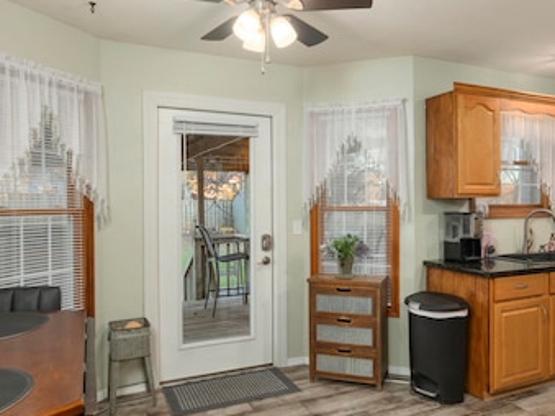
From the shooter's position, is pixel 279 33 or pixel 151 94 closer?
pixel 279 33

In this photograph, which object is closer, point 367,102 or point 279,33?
point 279,33

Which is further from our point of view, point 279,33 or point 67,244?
point 67,244

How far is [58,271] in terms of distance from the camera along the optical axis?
3048 millimetres

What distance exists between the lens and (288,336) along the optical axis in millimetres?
3823

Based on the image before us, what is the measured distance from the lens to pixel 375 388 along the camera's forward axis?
329 cm

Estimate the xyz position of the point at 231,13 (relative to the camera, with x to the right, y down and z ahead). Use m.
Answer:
(-0.27, -1.21, 2.74)

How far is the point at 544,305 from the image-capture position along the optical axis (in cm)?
314

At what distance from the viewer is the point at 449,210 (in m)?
3.63

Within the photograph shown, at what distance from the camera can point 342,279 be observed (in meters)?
3.41

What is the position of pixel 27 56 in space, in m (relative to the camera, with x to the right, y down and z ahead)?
(-1.49, -0.92, 2.76)

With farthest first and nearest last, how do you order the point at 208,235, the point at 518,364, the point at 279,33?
the point at 208,235
the point at 518,364
the point at 279,33

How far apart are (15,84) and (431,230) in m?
3.07

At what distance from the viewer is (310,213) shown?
378 centimetres

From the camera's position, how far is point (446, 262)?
3.48 m

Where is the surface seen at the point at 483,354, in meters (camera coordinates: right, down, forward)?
(1.47, 1.03, 3.02)

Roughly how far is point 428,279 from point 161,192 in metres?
2.25

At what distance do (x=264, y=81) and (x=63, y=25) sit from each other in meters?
1.48

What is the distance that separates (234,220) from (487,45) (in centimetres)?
242

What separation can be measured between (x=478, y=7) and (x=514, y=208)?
2040 mm

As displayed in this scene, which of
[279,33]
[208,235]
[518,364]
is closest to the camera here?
[279,33]

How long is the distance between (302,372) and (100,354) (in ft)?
5.07

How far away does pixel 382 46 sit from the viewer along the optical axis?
325 centimetres
